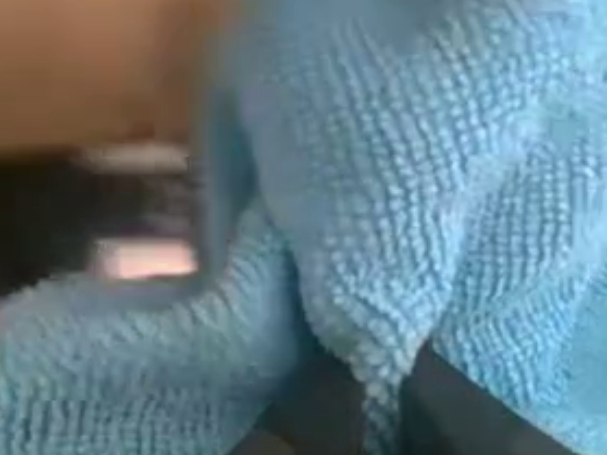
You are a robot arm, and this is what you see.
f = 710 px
In this image, the depth of the cloth located at (347, 288) is roughly 9.6cm.
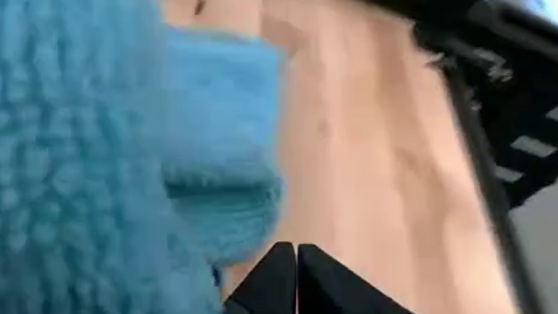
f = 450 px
In this image, the depth of point (405, 255) is roughly 20.4cm.
